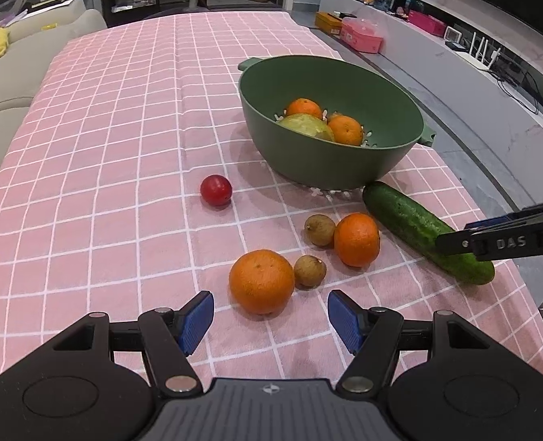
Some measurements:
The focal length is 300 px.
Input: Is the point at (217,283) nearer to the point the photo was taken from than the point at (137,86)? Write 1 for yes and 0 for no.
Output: 1
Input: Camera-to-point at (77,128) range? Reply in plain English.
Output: Estimated at 13.4 in.
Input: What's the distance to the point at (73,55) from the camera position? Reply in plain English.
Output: Looks like 20.8 in.
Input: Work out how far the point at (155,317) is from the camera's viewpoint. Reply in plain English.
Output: Maybe 3.6 in.
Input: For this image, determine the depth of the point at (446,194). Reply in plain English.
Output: It's roughly 12.8 in from the lens.
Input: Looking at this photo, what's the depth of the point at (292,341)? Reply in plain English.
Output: It's about 8.1 in away.
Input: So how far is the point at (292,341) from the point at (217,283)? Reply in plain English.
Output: About 2.9 in apart.
